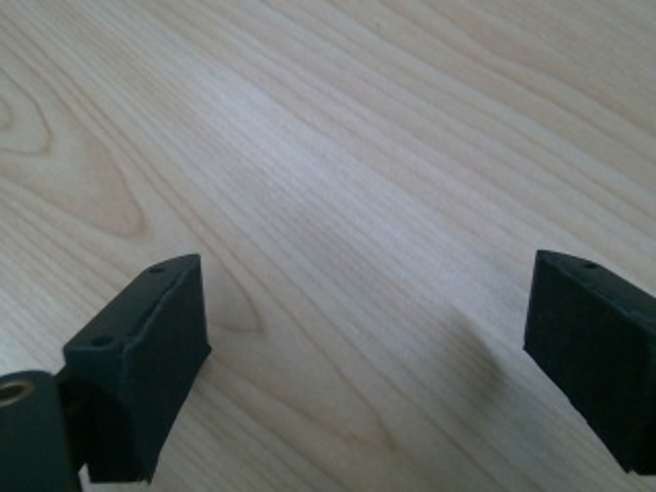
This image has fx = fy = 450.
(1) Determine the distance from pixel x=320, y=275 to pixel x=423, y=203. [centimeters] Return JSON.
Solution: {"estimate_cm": 3.7}
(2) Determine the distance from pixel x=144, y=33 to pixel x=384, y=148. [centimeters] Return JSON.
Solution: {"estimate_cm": 8.4}
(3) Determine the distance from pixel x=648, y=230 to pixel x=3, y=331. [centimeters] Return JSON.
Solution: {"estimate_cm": 17.4}
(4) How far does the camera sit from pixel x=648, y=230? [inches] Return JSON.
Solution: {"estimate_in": 5.1}
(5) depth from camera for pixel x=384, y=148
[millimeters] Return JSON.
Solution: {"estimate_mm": 132}
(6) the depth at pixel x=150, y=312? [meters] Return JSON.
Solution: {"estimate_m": 0.069}
